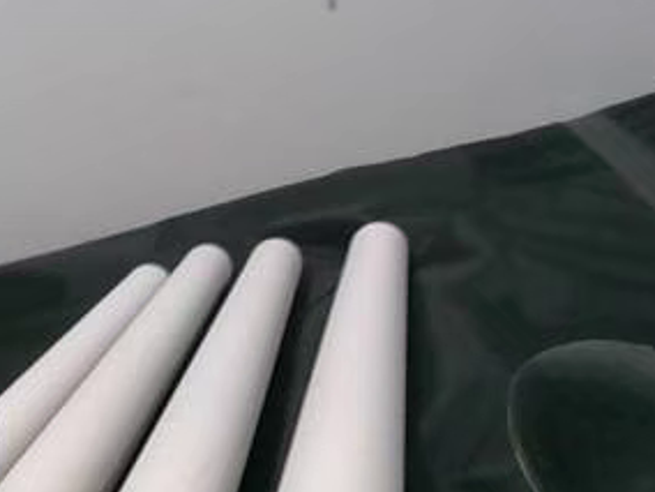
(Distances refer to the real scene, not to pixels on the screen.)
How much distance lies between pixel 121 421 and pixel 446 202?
0.244m

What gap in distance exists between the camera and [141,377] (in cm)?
32.2

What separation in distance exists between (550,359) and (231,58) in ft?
1.546

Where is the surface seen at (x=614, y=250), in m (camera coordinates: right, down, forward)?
(0.104, 0.002, 0.368)

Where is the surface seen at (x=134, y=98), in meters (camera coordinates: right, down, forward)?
(-0.116, -0.089, 0.557)

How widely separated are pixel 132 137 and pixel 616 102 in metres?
0.275

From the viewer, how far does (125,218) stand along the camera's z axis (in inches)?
22.82

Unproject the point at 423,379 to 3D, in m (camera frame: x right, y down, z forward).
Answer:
(0.029, 0.043, 0.303)

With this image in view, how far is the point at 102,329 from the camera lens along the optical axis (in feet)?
1.275

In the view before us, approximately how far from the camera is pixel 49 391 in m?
0.331

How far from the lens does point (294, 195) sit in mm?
555

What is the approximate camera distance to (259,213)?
0.546 metres

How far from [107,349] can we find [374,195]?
0.205 m

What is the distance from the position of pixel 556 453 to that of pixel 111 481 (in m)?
0.194

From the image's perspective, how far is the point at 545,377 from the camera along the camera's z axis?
3.80 inches

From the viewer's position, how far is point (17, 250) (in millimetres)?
589

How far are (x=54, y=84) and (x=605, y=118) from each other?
31.4cm

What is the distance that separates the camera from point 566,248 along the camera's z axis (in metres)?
0.384
